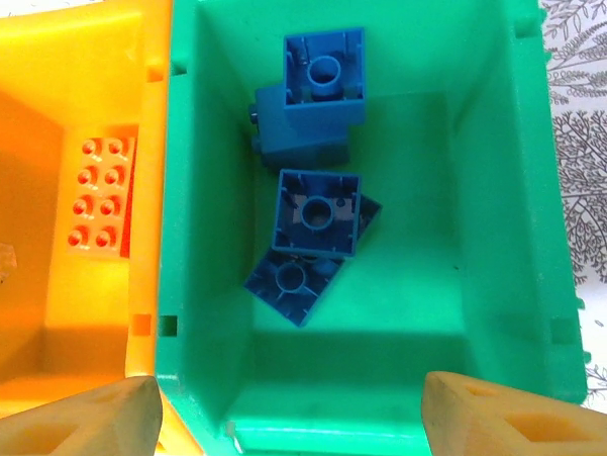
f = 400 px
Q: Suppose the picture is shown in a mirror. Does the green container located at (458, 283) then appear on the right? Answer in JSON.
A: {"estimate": "no"}
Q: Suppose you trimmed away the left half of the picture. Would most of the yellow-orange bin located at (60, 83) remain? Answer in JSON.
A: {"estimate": "no"}
